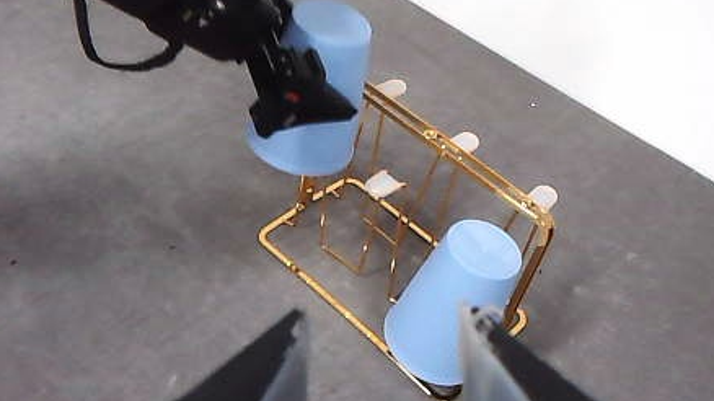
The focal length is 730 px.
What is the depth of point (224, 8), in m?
0.405
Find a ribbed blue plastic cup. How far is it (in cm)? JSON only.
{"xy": [473, 268], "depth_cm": 49.2}
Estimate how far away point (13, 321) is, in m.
0.552
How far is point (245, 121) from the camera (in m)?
0.761
